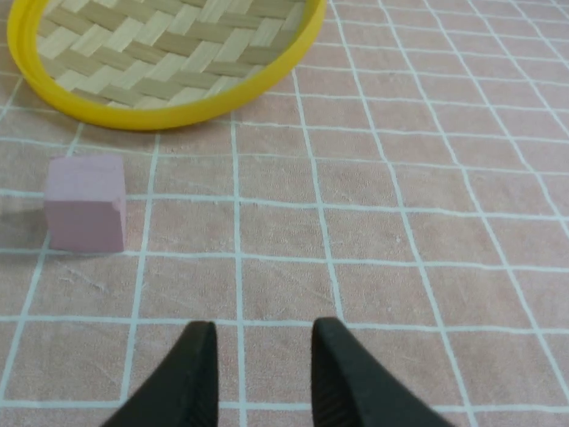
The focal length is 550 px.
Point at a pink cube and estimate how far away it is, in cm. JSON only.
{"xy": [84, 205], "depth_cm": 25.3}
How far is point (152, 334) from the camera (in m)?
0.244
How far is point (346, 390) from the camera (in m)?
0.087
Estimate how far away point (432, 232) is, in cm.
30.6
